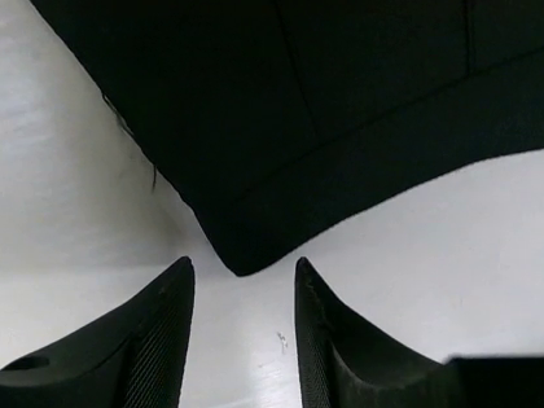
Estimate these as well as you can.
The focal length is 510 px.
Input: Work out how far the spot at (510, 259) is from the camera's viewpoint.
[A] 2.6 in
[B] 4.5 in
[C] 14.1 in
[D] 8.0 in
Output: [D] 8.0 in
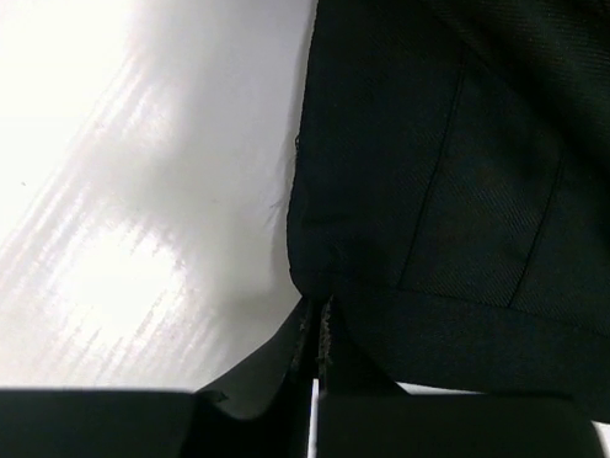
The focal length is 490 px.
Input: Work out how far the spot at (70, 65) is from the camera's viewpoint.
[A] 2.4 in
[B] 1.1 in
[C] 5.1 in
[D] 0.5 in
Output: [C] 5.1 in
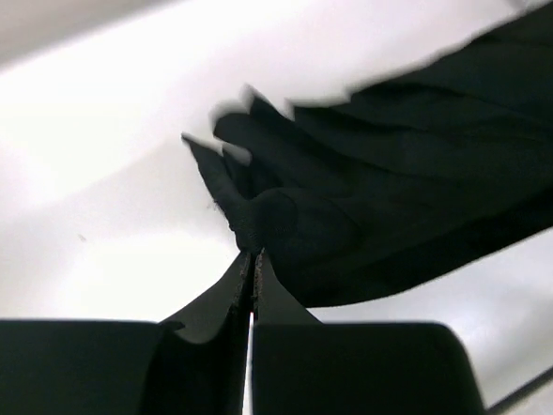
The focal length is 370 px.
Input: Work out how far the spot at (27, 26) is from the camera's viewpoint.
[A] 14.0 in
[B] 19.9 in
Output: [B] 19.9 in
